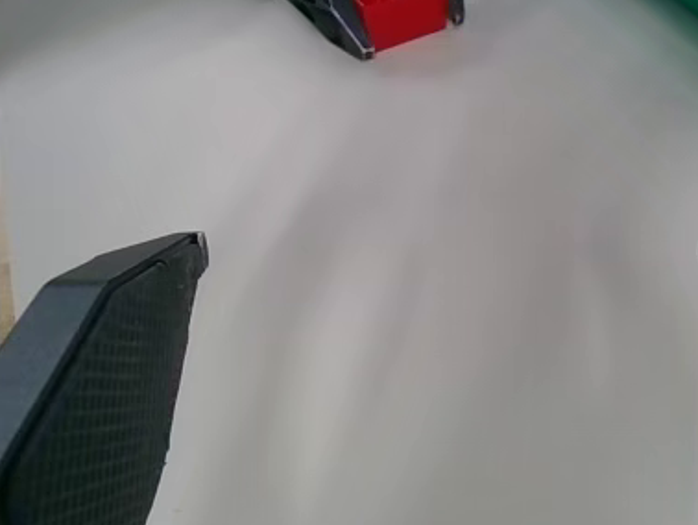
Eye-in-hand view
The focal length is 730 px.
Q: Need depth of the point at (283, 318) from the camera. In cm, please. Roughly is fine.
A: 18 cm
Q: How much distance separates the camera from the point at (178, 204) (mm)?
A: 209 mm
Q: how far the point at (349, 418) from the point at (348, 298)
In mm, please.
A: 32 mm
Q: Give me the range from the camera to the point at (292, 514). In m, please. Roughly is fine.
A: 0.15 m
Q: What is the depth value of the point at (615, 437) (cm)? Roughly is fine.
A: 15 cm
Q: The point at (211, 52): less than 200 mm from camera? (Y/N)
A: N
